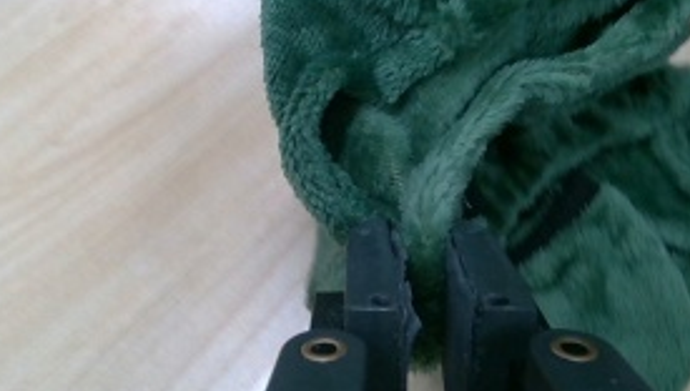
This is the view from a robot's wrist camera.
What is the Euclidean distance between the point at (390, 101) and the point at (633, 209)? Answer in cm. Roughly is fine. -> about 9 cm
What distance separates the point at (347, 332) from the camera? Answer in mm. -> about 78 mm
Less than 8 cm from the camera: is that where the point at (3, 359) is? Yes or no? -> no
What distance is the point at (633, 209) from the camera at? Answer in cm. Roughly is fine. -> about 16 cm
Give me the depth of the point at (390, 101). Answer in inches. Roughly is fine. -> about 4 in
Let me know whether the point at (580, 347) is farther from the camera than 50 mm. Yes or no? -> yes
